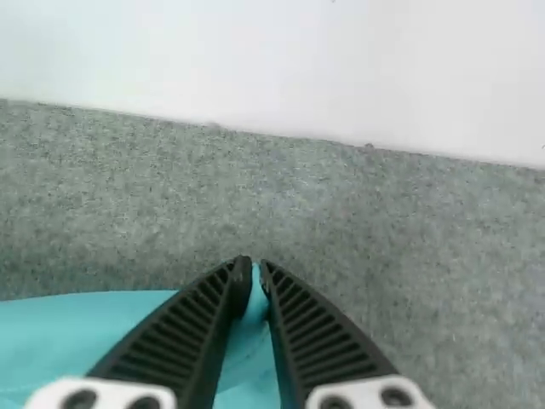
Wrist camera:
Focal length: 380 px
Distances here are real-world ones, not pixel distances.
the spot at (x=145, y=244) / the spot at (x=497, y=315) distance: 11 in
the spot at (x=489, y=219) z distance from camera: 13 in
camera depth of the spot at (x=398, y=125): 14 in
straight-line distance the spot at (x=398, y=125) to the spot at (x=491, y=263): 6 in
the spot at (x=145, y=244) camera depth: 11 in
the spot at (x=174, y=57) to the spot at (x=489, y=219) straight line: 12 in
